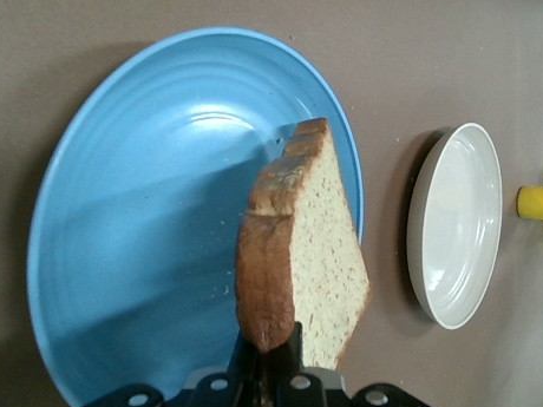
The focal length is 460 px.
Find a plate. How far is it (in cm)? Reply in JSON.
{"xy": [142, 241], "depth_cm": 20.6}
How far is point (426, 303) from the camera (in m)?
0.401
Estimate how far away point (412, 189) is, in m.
0.420
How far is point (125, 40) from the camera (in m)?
0.204
